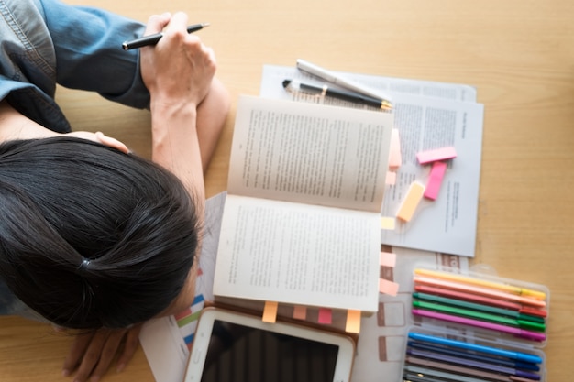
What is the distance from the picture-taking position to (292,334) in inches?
25.7

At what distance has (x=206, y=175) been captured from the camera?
703mm

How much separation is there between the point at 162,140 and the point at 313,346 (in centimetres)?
34

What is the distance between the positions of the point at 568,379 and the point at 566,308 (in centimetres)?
9

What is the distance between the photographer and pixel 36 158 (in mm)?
448

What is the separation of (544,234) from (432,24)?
0.35 metres

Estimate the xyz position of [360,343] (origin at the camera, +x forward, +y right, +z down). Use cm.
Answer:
(67, 10, 21)

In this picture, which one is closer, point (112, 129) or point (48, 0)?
point (48, 0)

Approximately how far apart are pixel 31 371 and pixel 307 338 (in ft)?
1.23

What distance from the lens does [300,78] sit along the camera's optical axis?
729mm

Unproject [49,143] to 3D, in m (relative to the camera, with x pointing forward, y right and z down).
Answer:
(0.47, -0.23, -0.05)

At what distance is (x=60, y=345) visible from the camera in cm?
67

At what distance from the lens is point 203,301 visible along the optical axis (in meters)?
0.68

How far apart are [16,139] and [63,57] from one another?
154mm

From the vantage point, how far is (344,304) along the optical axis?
65cm

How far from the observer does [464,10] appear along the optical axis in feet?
2.41

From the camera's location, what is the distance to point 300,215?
2.21ft

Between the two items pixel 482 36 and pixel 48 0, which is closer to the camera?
pixel 48 0

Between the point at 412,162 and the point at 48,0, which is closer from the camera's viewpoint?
the point at 48,0

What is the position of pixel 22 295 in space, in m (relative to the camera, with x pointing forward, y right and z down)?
(0.45, -0.24, 0.10)

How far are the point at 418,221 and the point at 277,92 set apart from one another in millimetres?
278
